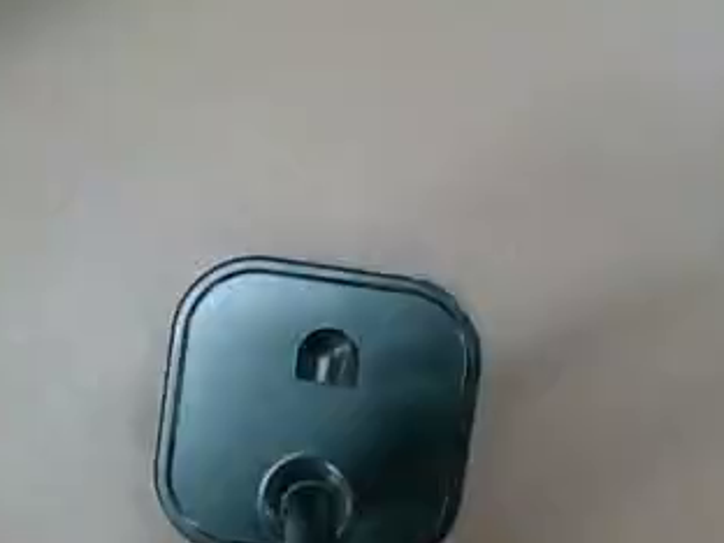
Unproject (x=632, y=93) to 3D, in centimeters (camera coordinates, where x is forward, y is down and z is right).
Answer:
(39.5, -7.6, 11.7)

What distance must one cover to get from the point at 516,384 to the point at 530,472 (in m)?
0.039

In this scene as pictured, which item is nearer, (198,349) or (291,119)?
(198,349)

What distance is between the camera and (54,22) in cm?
38.0

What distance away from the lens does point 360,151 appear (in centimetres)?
38.5

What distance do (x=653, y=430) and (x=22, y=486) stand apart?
27.0cm

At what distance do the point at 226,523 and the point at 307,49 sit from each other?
0.649 feet

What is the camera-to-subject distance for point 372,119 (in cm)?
38.6

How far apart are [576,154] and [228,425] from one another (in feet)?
0.613

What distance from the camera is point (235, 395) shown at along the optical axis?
0.358m

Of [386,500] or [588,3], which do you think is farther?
[588,3]

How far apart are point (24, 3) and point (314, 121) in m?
0.125

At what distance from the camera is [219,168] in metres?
0.381

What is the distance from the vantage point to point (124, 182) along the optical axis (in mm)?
377

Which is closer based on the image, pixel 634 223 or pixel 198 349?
pixel 198 349

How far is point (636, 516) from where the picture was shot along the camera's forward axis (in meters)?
0.383

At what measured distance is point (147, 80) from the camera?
381 millimetres

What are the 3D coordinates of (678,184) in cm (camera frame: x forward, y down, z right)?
(39.4, -3.7, 13.8)

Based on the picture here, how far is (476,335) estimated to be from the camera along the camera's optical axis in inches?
14.35

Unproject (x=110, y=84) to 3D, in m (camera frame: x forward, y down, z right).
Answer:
(0.380, -0.075, -0.103)

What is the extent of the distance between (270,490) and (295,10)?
0.651ft
